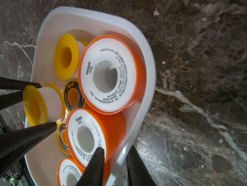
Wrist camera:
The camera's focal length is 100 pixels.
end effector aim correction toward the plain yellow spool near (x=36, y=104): Left: 10.2 cm / up: 1.5 cm
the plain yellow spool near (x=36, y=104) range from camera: 13.2 cm
